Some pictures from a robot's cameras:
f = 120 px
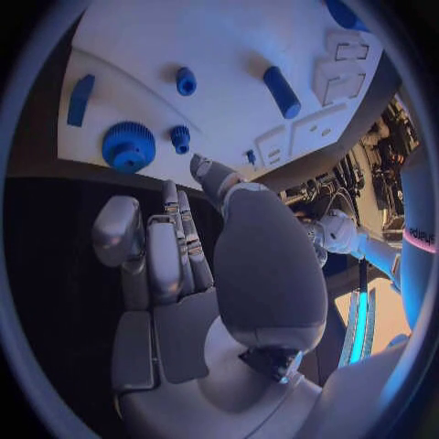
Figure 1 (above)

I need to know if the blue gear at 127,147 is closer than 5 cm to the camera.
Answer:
No
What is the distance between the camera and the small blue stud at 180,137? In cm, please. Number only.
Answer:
11.8
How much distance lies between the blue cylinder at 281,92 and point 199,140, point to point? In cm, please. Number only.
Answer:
10.8
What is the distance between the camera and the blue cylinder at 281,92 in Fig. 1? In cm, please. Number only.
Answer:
6.7
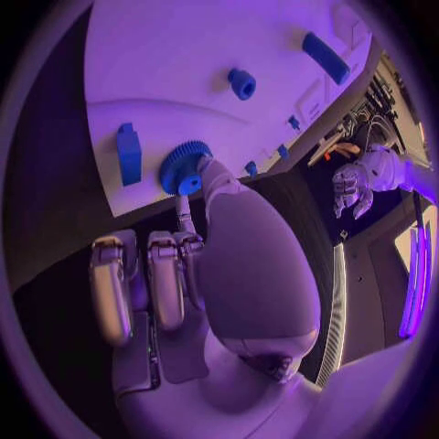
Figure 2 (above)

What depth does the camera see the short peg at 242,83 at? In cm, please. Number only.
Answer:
5.3
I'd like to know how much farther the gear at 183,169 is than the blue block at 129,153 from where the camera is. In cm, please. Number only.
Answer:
6.0
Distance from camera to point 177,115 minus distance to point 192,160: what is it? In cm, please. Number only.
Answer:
-3.8
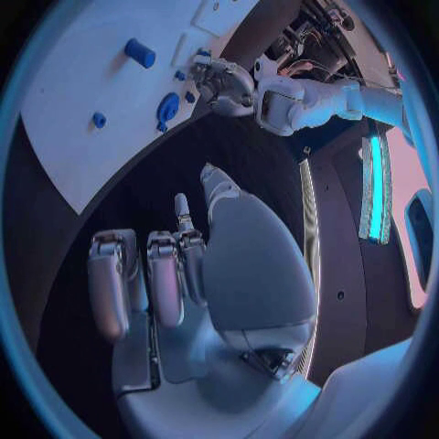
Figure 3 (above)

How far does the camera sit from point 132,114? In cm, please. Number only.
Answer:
15.0
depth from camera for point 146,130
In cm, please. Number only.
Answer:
21.9
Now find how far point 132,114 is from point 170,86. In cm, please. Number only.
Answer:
9.2
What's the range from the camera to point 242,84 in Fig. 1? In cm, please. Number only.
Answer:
8.1
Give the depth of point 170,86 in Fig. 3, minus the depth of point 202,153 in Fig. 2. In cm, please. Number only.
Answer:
6.9
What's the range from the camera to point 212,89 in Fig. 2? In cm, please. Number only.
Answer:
6.1
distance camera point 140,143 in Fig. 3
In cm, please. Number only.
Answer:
22.8
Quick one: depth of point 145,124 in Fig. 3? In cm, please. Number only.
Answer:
19.9
